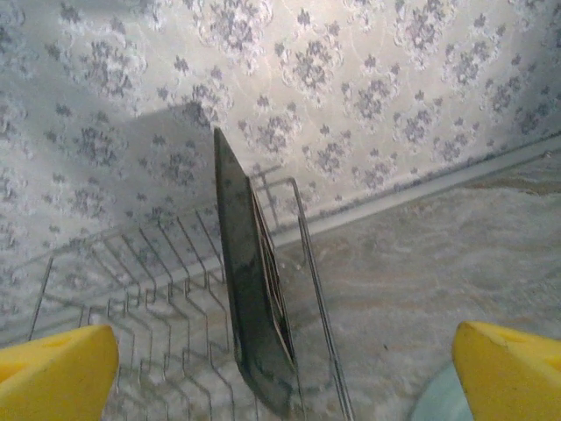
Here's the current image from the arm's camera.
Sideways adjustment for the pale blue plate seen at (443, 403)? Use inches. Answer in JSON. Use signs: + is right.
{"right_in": 6.1}
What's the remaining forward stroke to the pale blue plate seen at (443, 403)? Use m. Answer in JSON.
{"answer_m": 0.147}
